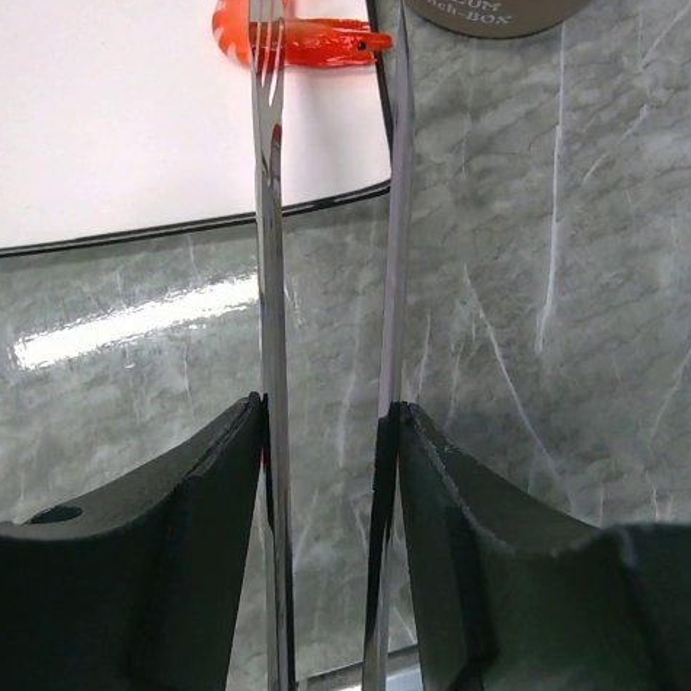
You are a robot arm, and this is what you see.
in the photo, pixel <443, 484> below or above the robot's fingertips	Below.
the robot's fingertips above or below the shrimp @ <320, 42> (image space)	Below.
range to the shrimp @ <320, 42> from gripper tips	15.3 centimetres.
